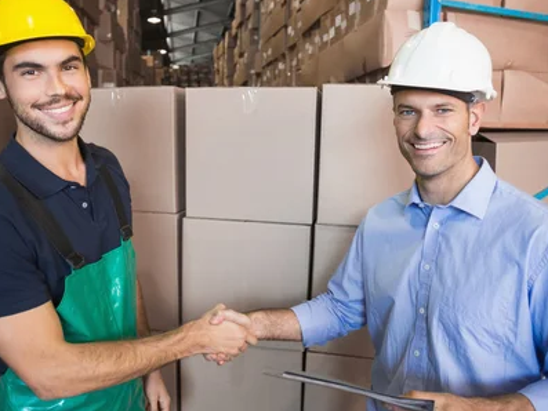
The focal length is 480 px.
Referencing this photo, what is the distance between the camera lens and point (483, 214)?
1251 mm

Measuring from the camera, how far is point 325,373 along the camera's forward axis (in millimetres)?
2124

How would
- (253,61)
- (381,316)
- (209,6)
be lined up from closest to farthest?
(381,316) < (253,61) < (209,6)

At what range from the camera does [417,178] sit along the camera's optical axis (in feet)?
4.61

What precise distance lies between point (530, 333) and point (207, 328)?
0.87 metres

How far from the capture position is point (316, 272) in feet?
6.56

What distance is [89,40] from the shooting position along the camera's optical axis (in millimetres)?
1473

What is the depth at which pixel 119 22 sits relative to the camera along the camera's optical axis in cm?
634

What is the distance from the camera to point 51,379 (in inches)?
46.0

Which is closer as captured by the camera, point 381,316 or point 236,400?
point 381,316

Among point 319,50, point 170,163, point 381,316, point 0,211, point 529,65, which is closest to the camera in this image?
point 0,211

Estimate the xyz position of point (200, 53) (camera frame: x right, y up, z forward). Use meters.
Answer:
(-3.18, 6.61, 20.36)

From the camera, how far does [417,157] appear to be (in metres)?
1.31

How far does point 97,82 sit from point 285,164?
12.4 feet

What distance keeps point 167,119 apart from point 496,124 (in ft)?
5.65

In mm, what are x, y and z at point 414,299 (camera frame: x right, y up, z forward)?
(387, -261, 1359)

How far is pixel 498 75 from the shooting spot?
8.33 ft

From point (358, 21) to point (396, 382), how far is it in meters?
2.18

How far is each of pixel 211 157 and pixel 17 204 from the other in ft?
2.97

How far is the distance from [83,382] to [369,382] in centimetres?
131

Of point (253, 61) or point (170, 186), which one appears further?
point (253, 61)

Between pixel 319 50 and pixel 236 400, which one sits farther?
pixel 319 50

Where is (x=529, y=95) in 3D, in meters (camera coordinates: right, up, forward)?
(1.34, 0.58, 2.60)
